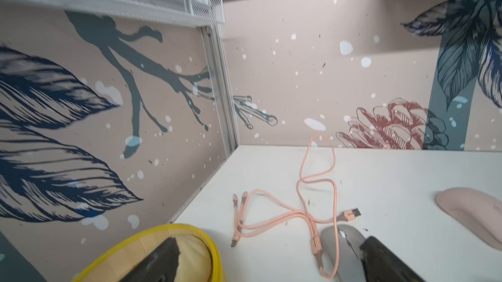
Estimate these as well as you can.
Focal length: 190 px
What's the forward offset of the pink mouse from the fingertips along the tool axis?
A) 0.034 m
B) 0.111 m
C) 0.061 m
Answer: B) 0.111 m
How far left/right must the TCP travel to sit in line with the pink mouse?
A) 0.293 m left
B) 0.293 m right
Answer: B) 0.293 m right
